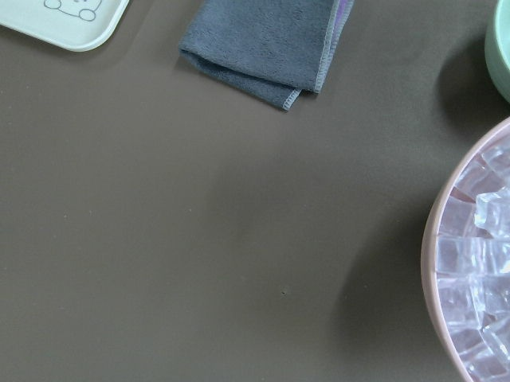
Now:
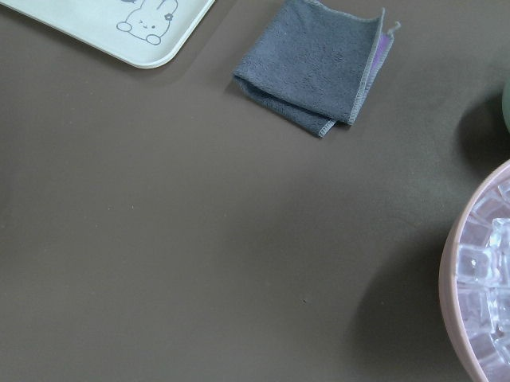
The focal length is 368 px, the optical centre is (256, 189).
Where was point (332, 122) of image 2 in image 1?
[297, 92]
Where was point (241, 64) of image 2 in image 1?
[187, 36]
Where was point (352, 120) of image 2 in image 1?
[319, 87]
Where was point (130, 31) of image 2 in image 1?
[59, 8]
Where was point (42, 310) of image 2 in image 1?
[13, 331]
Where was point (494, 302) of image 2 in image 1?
[479, 287]
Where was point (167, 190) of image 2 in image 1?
[125, 189]
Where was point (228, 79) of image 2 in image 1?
[176, 53]
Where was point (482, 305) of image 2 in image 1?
[465, 298]
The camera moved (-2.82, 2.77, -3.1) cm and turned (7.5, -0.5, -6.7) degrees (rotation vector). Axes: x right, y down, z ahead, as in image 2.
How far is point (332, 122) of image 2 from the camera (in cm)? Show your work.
In image 1: (297, 92)
Lens distortion: small
Corrected for the turn = (297, 92) rotated by (-7.5, 0.5, 6.7) degrees = (307, 147)
Parallax in x = 307 - 332 = -25 px
Pixels from centre = 307 - 256 = 51 px
Depth = (focal length * move right - pixels from centre * move ahead) / parallax = (368 * (-2.82) - 51 * (-3.1)) / (-25) = (-1037.76 - (-158.1)) / (-25) = -879.66 / (-25) = 35.2 cm
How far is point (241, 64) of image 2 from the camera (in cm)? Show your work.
In image 1: (187, 36)
Lens distortion: small
Corrected for the turn = (187, 36) rotated by (-7.5, 0.5, 6.7) degrees = (208, 84)
Parallax in x = 208 - 241 = -33 px
Pixels from centre = 208 - 256 = -48 px
Depth = (focal length * move right - pixels from centre * move ahead) / parallax = (368 * (-2.82) - (-48) * (-3.1)) / (-33) = (-1037.76 - 148.8) / (-33) = -1186.56 / (-33) = 36.0 cm
